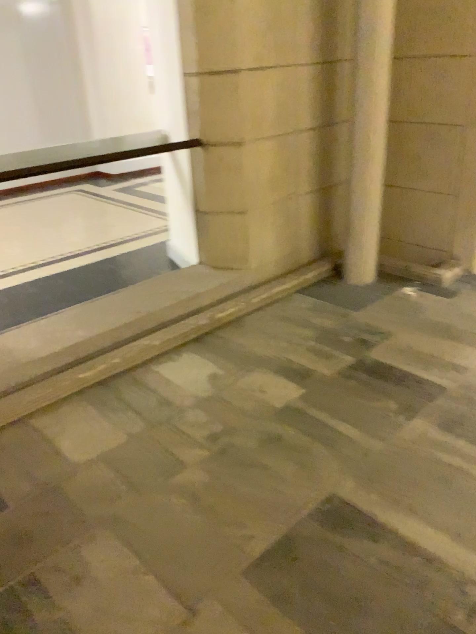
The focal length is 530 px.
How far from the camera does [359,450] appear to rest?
2020mm

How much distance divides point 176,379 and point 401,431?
1.07m

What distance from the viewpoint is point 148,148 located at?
3.21m

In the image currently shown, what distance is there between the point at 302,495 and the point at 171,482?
0.47m

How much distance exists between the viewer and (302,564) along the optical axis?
5.17ft

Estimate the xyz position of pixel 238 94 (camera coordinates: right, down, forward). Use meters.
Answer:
(0.01, -1.24, 3.02)

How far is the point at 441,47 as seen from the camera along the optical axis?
320 centimetres

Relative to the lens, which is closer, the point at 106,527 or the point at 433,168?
the point at 106,527

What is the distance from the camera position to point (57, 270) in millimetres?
4074

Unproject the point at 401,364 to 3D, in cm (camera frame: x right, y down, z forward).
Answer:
(80, 26, 256)

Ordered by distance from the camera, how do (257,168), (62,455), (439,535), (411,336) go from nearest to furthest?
(439,535)
(62,455)
(411,336)
(257,168)

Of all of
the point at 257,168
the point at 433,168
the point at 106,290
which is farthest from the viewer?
the point at 106,290

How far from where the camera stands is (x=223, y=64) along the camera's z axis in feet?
9.71

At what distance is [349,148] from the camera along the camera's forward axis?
11.8ft

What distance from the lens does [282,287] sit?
344 centimetres

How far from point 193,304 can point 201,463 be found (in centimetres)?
131

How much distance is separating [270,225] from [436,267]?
1.19m

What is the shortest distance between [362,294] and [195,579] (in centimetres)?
217

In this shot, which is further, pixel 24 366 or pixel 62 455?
pixel 24 366

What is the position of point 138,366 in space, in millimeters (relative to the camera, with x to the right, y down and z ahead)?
(-497, 287, 2674)

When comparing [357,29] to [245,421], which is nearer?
[245,421]

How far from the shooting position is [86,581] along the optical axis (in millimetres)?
1565

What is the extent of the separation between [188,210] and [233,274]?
68 cm
